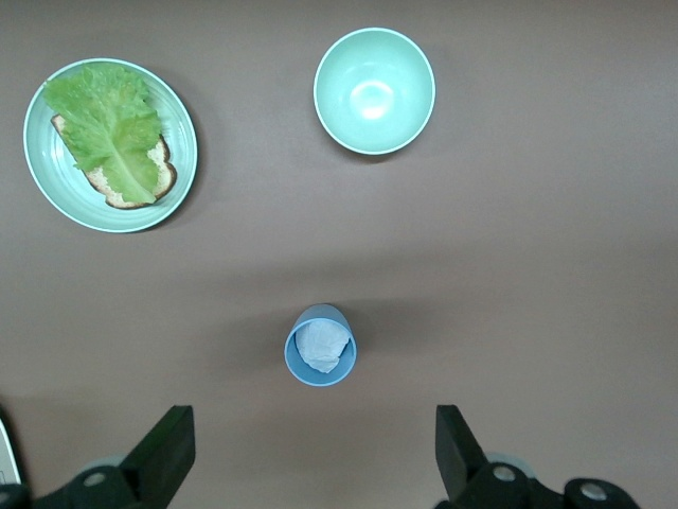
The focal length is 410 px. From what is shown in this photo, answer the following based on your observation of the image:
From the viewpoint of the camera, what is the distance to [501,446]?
23.29 inches

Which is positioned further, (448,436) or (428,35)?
(428,35)

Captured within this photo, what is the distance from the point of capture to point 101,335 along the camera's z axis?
545 millimetres

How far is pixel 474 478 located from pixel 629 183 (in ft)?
1.856

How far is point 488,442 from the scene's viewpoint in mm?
590

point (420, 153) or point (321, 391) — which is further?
point (321, 391)

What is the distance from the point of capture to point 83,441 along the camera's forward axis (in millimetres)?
571

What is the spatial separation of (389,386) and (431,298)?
0.137 meters

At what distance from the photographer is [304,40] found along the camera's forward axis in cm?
48.9

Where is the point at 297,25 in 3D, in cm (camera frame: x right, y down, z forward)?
(-5.4, -27.8, 48.6)

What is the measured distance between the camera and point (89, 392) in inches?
21.98

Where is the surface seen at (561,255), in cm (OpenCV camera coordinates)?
(29.3, -0.6, 54.4)

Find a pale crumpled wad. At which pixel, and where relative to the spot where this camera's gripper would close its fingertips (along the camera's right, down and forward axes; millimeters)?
(323, 347), offset (-12, 44, 332)

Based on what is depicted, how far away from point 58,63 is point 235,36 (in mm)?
214

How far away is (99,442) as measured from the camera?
572 mm

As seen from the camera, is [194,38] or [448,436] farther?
[194,38]

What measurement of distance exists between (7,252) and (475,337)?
623 mm

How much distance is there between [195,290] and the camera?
53.8 cm
